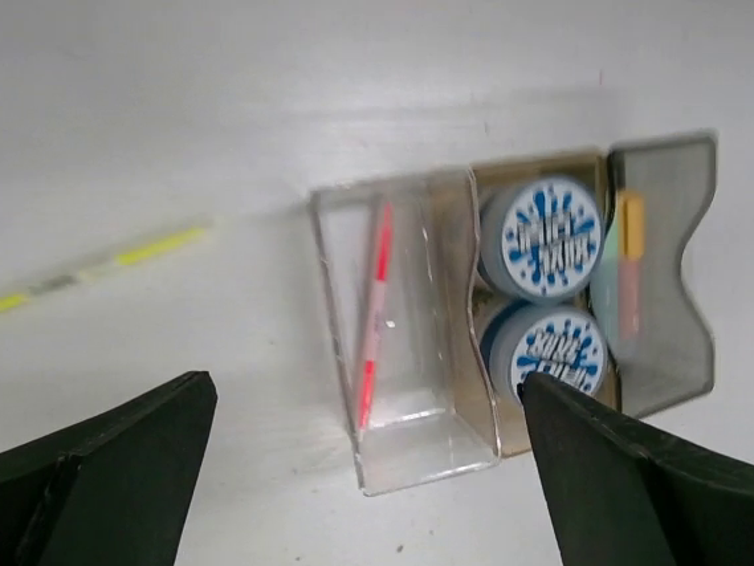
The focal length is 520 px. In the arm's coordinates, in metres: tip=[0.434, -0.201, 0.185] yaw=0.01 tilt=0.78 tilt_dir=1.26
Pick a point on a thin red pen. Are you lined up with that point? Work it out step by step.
Thin red pen: at (375, 305)
Spot straight below the gripper: (295, 312)
Offset right in the image ≈ 0.049 m
Offset up in the image ≈ 0.002 m
Image right, in the arm's axes = (cos(yaw), sin(yaw)) = (cos(0.01), sin(0.01)) = (1.000, 0.010)
Image up, in the arm's axes = (-sin(yaw), cos(yaw)) = (-0.010, 1.000)
Move = offset right × image right + offset up × image up = 0.049 × (1.000, 0.010) + 0.002 × (-0.010, 1.000) = (0.049, 0.002) m
New position = tip + move = (0.434, -0.201) + (0.049, 0.002) = (0.483, -0.199) m
Distance to move = √(0.049² + 0.002²) = 0.049 m
Lined up (within 0.02 m)? 0.049 ≥ 0.02, so no
